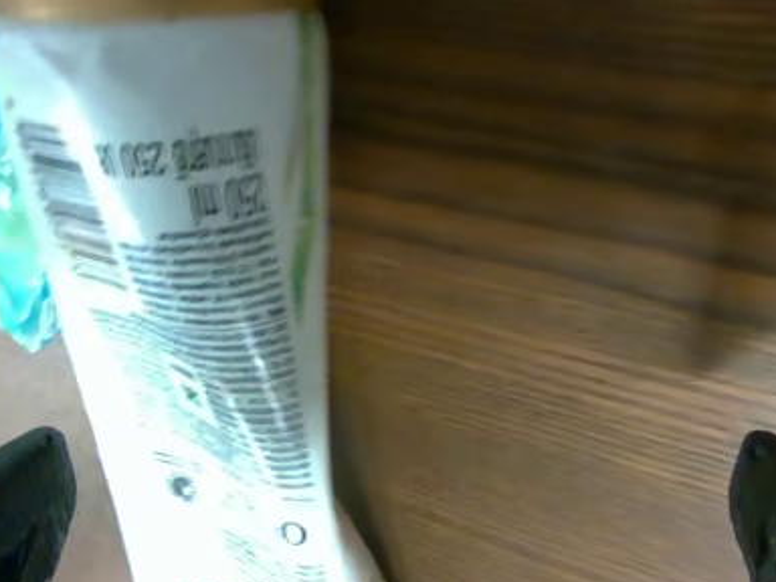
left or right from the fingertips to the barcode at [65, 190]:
Left
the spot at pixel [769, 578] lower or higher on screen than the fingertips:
Lower
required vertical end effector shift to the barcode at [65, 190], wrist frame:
Up 3.9 cm
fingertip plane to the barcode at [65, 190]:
0.9 cm
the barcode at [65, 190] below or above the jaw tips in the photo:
Above
